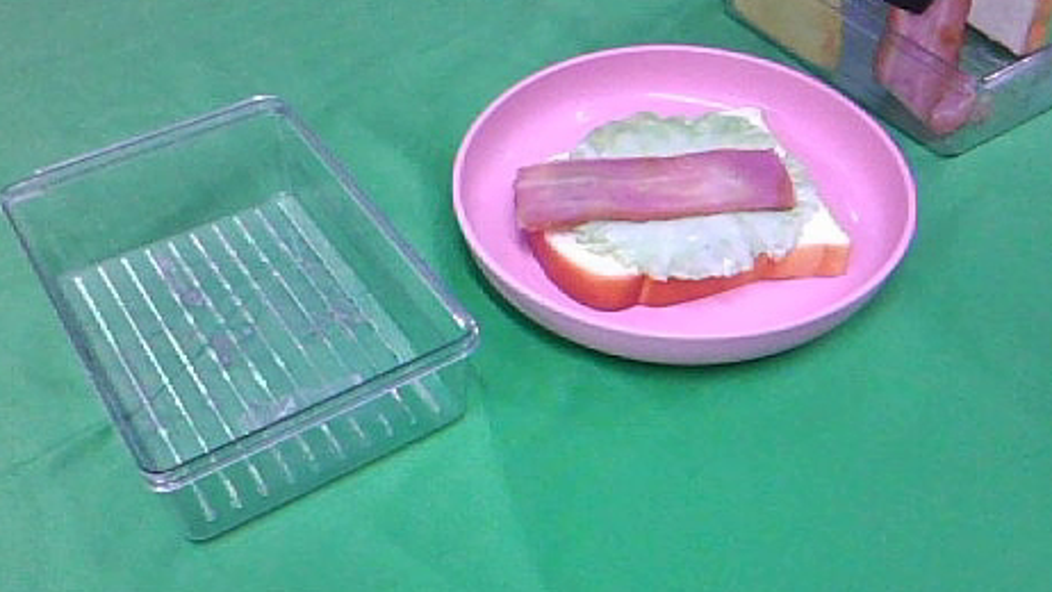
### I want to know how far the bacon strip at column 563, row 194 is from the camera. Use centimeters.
50.7

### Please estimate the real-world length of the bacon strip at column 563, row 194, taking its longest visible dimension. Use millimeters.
125

